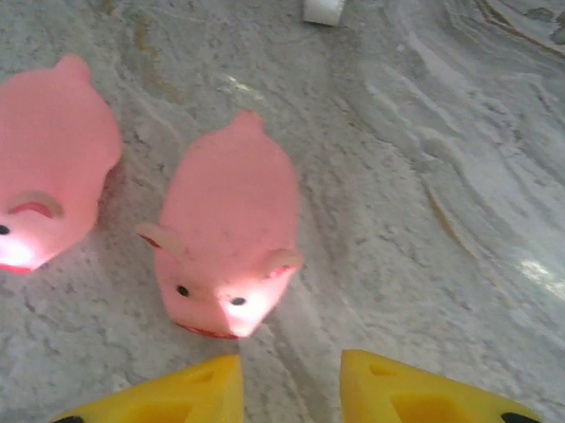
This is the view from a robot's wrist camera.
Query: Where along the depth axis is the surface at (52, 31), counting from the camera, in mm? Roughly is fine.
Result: 126mm
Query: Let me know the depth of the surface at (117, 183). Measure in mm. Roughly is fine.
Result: 111mm
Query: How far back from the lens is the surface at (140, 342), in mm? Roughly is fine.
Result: 99mm
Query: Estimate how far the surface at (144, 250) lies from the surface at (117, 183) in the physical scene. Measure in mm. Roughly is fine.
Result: 20mm
